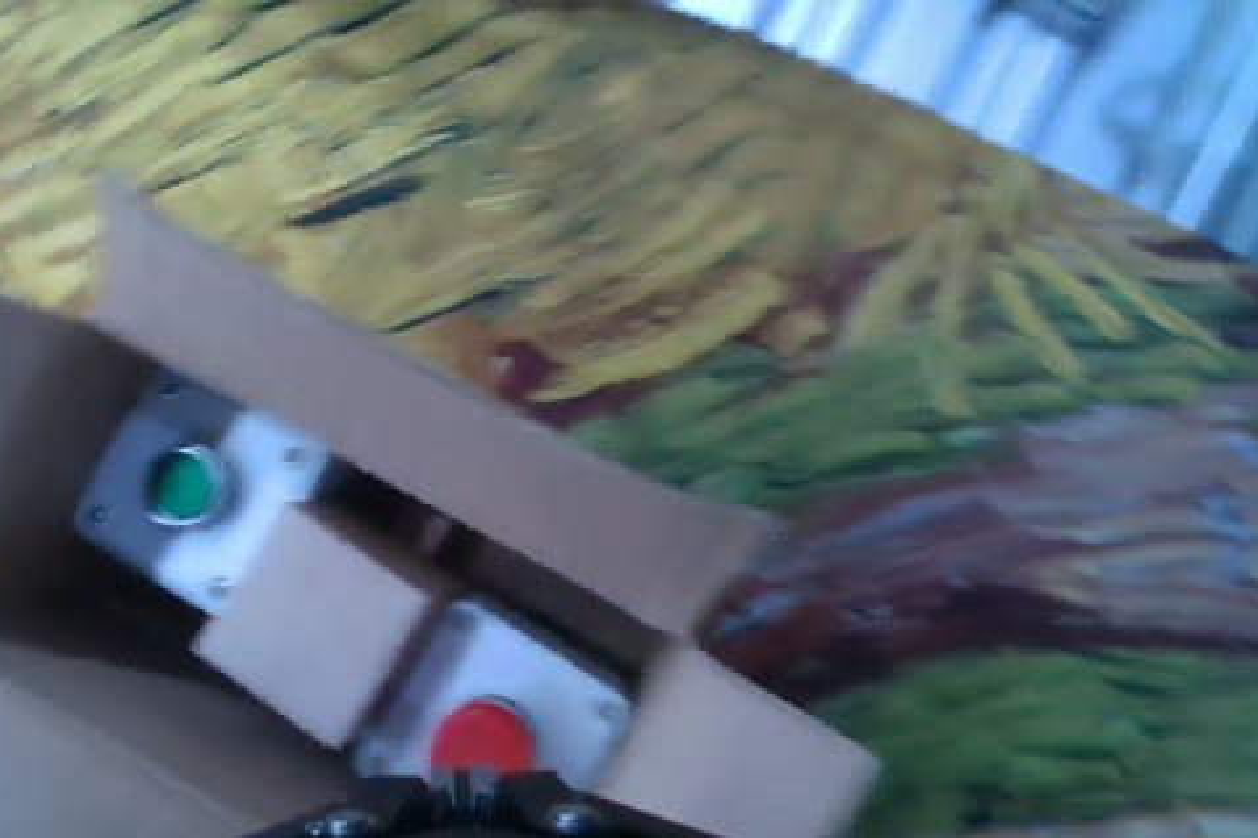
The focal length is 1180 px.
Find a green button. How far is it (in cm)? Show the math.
Location: (190, 484)
Endpoints: (186, 447), (186, 524)
Apparent span = 524 − 447 = 77 px
Physical span ≈ 2.6 cm
Depth = focal length × physical span ÷ apparent span = 1180 × 2.6 ÷ 77 = 39.8 cm
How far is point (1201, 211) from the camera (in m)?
0.46
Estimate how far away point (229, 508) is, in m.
0.41
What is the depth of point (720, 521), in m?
0.30
